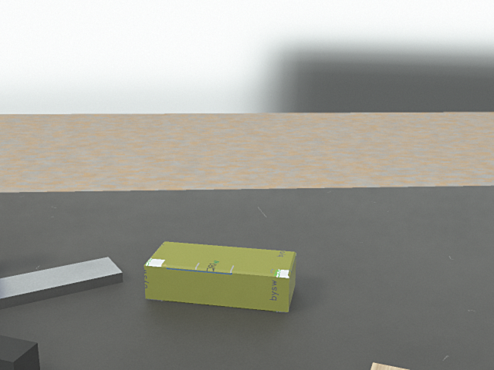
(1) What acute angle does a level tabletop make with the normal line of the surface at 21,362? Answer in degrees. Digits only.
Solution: 1
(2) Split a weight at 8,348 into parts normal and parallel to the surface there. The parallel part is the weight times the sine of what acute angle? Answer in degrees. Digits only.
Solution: 0
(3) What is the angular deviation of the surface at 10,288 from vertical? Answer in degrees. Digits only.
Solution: 90
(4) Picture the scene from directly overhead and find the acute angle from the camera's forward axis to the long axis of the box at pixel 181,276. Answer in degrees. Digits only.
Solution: 80
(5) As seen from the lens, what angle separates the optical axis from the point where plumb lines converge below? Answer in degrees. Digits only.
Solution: 74
